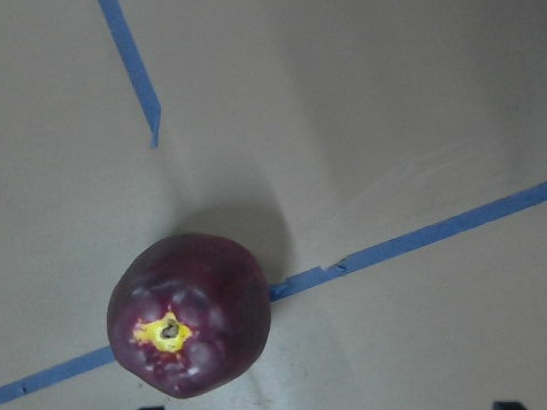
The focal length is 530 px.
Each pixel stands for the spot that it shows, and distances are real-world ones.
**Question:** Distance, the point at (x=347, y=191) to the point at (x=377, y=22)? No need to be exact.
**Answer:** ~88 mm

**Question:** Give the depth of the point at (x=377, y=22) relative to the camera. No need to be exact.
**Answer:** ~278 mm

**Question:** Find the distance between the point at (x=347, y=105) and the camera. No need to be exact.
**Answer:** ~283 mm

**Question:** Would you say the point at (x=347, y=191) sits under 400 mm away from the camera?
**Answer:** yes

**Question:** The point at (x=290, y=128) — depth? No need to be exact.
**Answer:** ~287 mm

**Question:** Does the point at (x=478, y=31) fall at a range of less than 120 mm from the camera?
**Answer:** no

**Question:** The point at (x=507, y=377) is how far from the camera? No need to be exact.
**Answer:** ~294 mm

